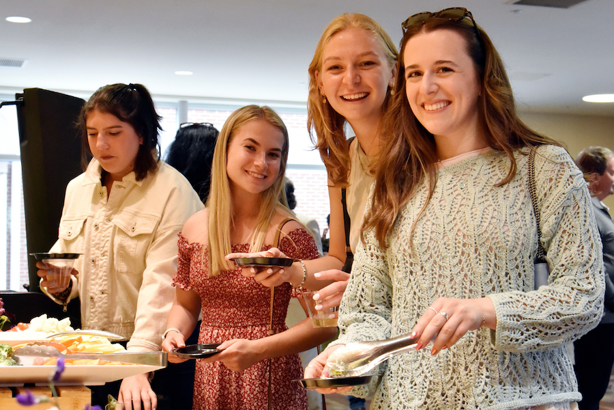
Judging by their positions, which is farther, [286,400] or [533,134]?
[286,400]

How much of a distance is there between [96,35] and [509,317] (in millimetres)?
6509

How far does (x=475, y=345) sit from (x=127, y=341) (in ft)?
4.63

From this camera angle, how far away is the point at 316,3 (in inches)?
233

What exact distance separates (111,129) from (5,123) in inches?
309

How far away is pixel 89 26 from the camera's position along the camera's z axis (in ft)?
21.3

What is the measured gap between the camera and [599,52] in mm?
7477

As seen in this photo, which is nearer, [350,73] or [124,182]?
[350,73]

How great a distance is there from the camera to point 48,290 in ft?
6.97

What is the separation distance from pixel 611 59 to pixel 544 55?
850 mm

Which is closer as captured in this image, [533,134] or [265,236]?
[533,134]

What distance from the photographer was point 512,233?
126cm

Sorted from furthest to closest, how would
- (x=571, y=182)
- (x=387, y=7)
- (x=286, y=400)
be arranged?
(x=387, y=7) → (x=286, y=400) → (x=571, y=182)

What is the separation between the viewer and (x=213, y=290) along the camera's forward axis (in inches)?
82.5

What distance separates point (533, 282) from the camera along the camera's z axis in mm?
1275

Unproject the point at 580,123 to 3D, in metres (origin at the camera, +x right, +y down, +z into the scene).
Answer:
(4.90, -1.46, 11.42)

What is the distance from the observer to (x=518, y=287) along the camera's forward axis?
1.26 m

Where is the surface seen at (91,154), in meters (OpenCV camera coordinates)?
(-0.88, -0.20, 2.58)

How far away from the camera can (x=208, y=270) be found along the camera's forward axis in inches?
81.7

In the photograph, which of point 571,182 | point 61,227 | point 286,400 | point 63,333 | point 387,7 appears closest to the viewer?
point 571,182

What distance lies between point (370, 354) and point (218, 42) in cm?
641

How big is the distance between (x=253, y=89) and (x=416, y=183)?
8441 mm

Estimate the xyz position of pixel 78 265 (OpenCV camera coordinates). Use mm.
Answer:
(-832, 220, 2322)
